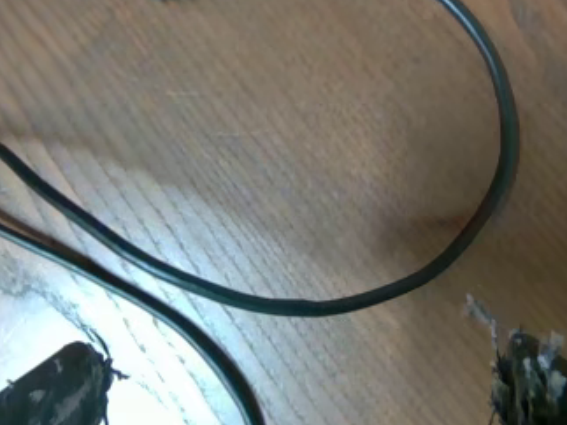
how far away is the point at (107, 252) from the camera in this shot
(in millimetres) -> approximately 220mm
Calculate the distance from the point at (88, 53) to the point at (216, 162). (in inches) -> approximately 2.7in
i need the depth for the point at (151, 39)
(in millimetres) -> approximately 221mm
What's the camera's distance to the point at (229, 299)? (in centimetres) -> approximately 21.3cm
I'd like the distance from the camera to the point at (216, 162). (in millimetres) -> approximately 216mm
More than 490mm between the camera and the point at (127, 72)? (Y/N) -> N
